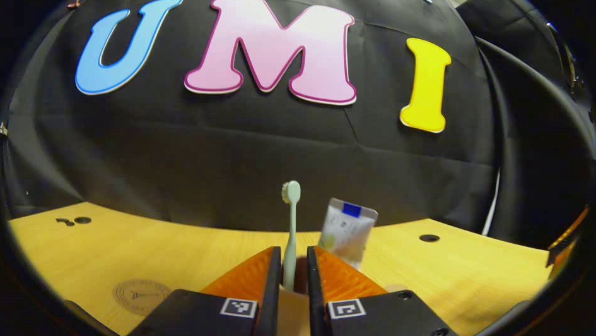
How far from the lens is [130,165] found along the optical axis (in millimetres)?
348

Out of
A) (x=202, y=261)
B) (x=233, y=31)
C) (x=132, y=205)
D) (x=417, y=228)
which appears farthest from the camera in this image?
(x=417, y=228)

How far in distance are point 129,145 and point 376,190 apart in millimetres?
594

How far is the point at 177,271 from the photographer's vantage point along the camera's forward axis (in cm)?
22.8

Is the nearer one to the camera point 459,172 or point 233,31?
point 233,31

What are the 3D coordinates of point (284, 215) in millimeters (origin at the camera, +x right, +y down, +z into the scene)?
(-29, 119, 437)

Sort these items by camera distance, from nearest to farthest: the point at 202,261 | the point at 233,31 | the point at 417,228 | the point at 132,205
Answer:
the point at 202,261
the point at 233,31
the point at 132,205
the point at 417,228

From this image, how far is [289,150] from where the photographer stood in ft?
1.325

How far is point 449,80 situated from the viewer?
447 millimetres

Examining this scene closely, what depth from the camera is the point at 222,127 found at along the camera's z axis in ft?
1.215

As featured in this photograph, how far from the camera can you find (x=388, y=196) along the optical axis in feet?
1.528

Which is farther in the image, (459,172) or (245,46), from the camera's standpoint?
(459,172)

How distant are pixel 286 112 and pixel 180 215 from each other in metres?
0.352

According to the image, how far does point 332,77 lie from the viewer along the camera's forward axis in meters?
0.389

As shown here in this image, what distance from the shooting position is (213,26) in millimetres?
313

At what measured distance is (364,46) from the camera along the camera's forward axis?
39.2 centimetres

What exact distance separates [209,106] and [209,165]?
13.6 cm

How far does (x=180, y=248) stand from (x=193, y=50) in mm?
453

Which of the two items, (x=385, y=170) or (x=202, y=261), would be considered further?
(x=385, y=170)

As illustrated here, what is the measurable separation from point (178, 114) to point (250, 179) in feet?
0.714

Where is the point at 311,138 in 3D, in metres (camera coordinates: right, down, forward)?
(0.027, -0.069, 0.406)

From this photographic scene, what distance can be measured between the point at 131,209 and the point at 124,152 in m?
0.166

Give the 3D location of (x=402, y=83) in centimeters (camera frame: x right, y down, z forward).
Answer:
(26.7, -24.0, 42.3)
